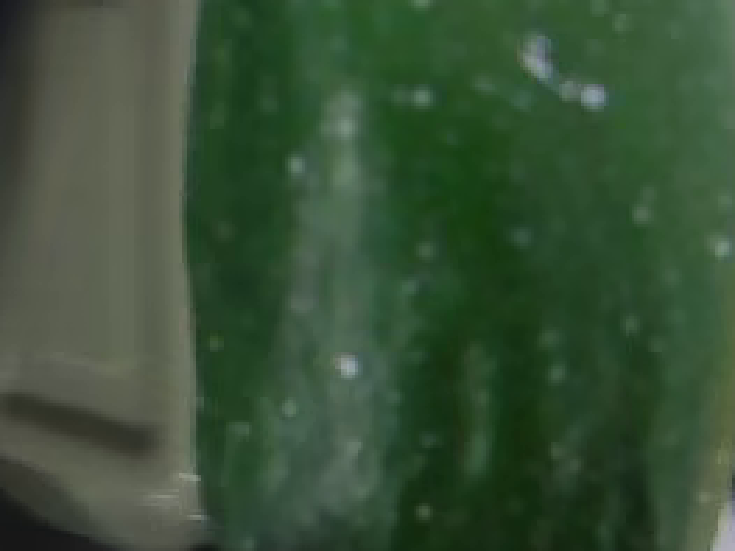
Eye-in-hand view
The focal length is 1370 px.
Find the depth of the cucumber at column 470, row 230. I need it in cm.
Roughly 8.5 cm.
